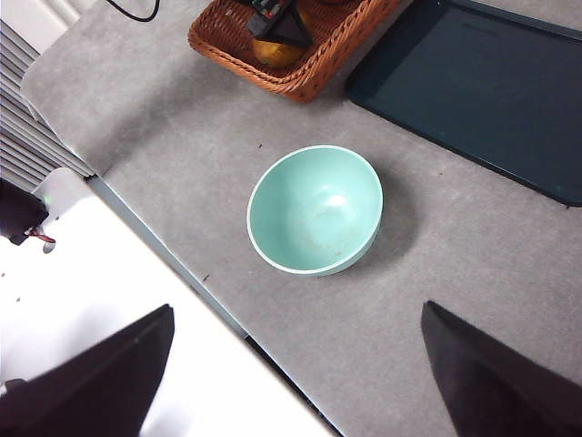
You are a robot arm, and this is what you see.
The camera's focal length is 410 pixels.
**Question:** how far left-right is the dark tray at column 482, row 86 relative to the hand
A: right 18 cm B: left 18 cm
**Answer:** A

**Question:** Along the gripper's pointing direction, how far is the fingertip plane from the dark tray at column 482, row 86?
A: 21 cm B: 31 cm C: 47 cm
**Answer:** B

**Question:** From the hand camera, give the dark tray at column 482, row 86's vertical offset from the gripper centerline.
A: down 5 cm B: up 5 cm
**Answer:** B

